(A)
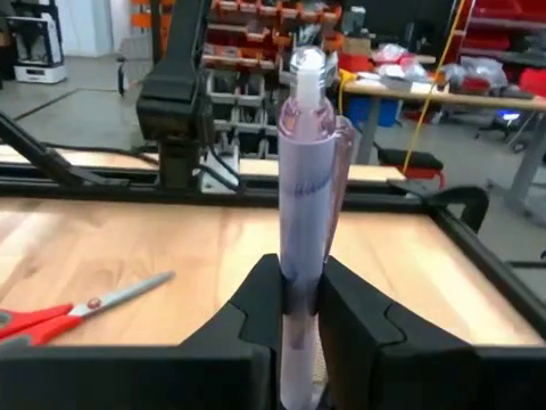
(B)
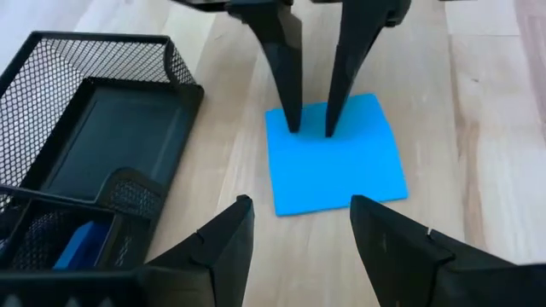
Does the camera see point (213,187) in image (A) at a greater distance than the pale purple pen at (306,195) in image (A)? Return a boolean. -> True
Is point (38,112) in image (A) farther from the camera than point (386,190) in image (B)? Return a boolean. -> True
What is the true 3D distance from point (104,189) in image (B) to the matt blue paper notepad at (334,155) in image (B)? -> Around 0.128 m
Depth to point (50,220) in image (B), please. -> Around 0.153 m
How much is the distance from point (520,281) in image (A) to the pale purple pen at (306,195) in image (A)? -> Around 0.407 m
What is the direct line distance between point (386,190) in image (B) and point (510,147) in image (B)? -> Around 0.079 m
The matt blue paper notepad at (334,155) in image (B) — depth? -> Around 0.173 m
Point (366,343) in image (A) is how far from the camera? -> Around 0.062 m
